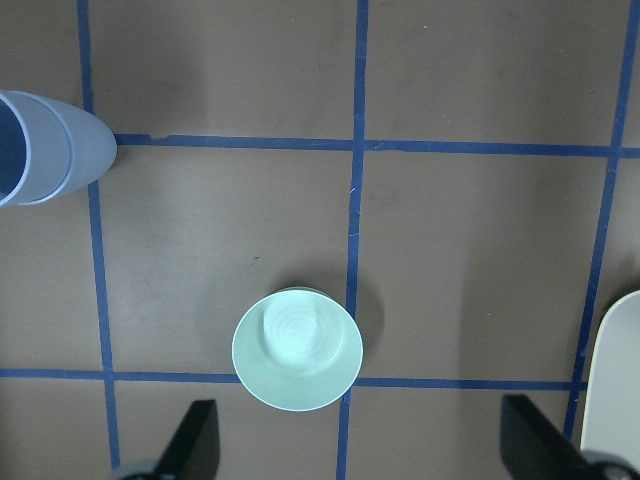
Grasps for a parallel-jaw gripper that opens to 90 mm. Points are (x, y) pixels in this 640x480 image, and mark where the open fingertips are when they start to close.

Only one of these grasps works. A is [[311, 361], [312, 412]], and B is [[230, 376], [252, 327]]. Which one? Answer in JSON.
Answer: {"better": "A", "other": "slips"}

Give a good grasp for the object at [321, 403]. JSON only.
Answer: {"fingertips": [[226, 330], [263, 334]]}

